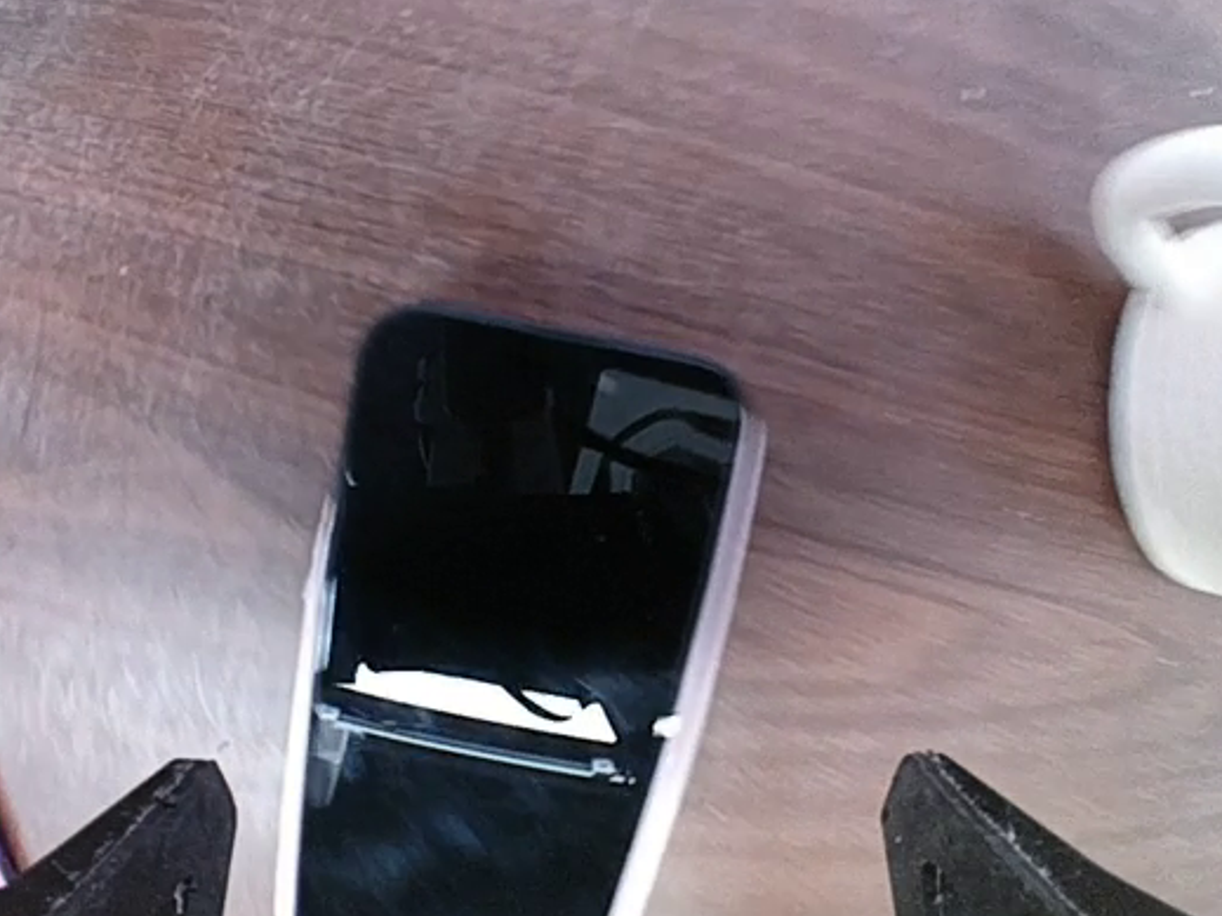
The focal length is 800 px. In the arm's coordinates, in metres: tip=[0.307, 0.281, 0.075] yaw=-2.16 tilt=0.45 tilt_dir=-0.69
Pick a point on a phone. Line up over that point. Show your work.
Phone: pixel (530, 540)
Spot straight below the gripper: (543, 677)
Offset right in the picture: about -0.002 m
Offset up in the picture: about 0.029 m
Picture right, in the arm's axes = (cos(yaw), sin(yaw)) = (cos(-2.16), sin(-2.16)) = (-0.556, -0.831)
Picture up, in the arm's axes = (-sin(yaw), cos(yaw)) = (0.831, -0.556)
Move = offset right * picture right + offset up * picture up = -0.002 * (-0.556, -0.831) + 0.029 * (0.831, -0.556) = (0.025, -0.014) m
New position = tip + move = (0.307, 0.281) + (0.025, -0.014) = (0.332, 0.267) m
Length of the move = sqrt(0.025^2 + (-0.014)^2) = 0.029 m
Already lined up (within 0.02 m)? 0.029 >= 0.02, so no
